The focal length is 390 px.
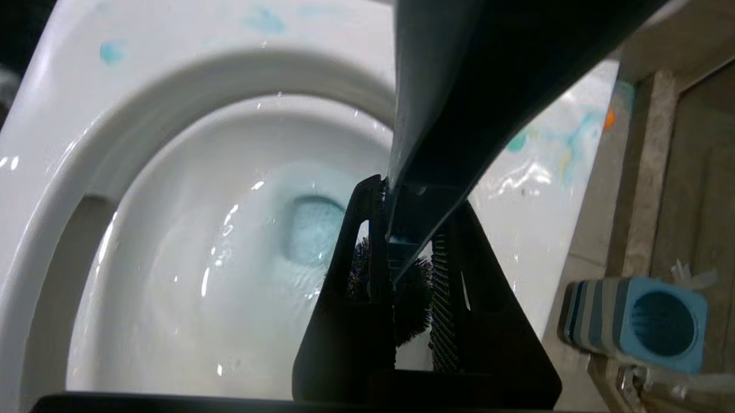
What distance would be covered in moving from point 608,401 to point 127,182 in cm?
71.3

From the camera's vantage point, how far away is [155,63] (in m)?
0.274

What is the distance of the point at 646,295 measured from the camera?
1.638 feet

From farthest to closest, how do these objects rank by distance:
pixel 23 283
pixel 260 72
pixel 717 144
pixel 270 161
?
pixel 717 144
pixel 270 161
pixel 260 72
pixel 23 283

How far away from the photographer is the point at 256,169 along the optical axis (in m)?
0.395

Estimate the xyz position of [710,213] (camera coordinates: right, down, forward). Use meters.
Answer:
(0.491, 0.011, 0.542)

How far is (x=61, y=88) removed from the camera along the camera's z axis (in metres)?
0.265

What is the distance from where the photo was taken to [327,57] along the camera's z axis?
284 mm

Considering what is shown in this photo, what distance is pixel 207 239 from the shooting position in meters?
0.382

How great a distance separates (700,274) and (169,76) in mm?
678

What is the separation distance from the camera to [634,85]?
0.728m

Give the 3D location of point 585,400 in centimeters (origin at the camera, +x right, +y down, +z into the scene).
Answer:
(34.6, 30.9, 60.0)

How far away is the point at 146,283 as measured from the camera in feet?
1.121

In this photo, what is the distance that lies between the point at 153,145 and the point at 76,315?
0.141 metres

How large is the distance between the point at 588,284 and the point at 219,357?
0.525m

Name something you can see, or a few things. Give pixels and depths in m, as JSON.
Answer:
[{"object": "brush holder", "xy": [637, 321], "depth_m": 0.501}]

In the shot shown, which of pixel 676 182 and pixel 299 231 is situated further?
pixel 676 182

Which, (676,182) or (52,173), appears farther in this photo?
(676,182)
